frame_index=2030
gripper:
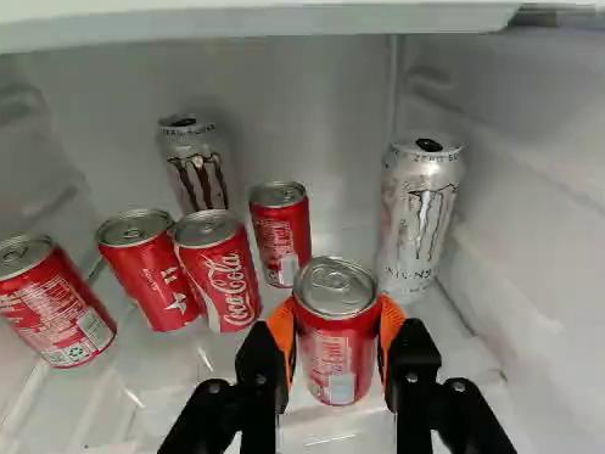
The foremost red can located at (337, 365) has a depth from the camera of 17 cm.
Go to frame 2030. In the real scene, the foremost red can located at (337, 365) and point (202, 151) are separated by 23 cm, point to point.
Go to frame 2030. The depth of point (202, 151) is 30 cm.
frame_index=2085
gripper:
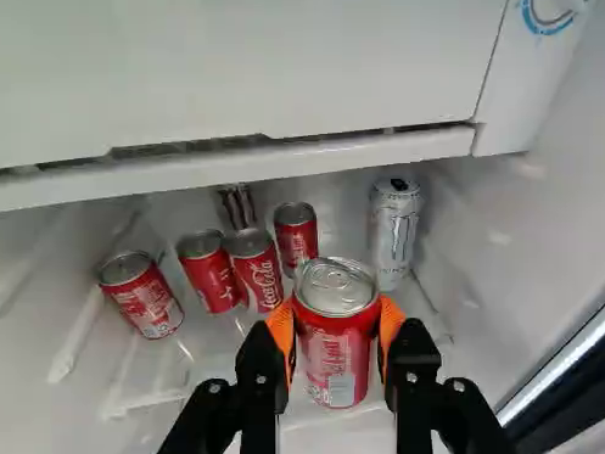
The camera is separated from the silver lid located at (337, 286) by 17 cm.
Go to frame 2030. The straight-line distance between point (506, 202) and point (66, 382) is 39 cm.
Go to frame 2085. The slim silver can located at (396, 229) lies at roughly 33 cm from the camera.
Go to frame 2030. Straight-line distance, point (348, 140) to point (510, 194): 24 cm.
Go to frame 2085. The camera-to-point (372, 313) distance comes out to 16 cm.
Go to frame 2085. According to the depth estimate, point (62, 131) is 15 cm from the camera.
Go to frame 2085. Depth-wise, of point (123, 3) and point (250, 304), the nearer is point (123, 3).
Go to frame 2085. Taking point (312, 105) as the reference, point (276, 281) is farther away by 21 cm.
